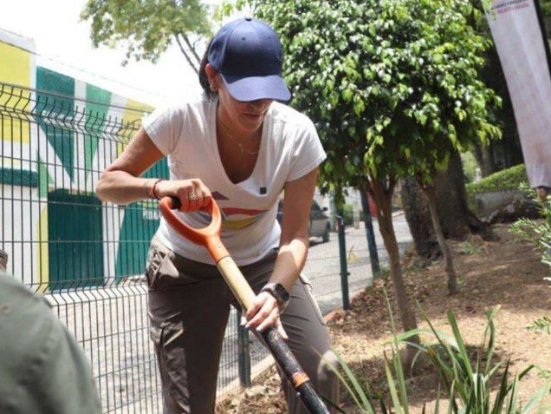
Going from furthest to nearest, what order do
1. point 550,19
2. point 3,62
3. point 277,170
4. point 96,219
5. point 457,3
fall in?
point 550,19, point 3,62, point 457,3, point 96,219, point 277,170

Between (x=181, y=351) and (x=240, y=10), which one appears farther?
(x=240, y=10)

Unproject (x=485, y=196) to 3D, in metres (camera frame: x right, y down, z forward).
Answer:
(5.21, -0.26, 20.17)

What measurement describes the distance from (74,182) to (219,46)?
2139mm

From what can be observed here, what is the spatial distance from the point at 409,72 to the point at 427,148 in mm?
547

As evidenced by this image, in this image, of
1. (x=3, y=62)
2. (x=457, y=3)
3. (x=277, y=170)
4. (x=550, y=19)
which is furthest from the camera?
(x=550, y=19)

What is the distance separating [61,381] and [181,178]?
7.94ft

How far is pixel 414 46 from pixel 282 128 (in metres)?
2.69

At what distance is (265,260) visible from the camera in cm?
325

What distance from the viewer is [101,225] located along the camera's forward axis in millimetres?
4953

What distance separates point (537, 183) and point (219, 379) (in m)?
3.15

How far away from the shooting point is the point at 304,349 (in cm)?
301

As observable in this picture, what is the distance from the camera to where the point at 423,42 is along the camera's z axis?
5562 mm

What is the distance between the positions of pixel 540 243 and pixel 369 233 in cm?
680

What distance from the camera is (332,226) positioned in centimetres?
1150

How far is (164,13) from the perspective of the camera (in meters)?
17.9

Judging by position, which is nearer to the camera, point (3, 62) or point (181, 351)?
point (181, 351)

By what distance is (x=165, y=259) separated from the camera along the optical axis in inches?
127

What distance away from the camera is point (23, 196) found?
14.4 ft

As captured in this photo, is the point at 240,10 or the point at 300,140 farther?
the point at 240,10

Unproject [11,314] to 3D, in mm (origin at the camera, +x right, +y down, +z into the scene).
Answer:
(-247, 101, 779)

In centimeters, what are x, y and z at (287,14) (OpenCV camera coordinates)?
(8, -134, 570)

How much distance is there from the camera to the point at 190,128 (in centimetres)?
303
